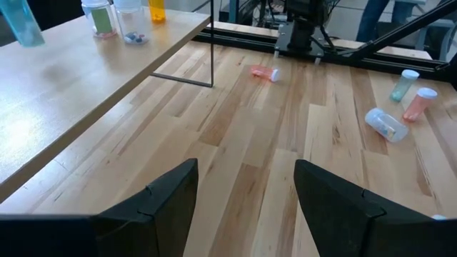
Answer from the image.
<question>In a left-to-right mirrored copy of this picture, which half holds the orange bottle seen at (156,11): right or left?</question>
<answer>Right</answer>
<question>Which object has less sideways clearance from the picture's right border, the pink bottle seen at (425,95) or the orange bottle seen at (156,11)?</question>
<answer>The pink bottle</answer>
